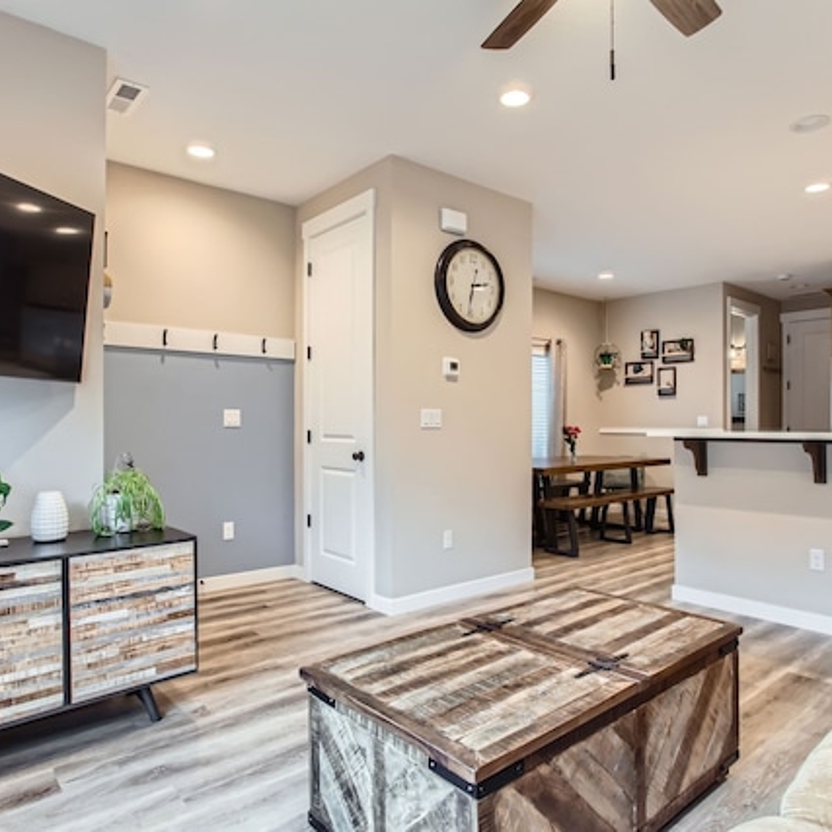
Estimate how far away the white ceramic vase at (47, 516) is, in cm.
219.9
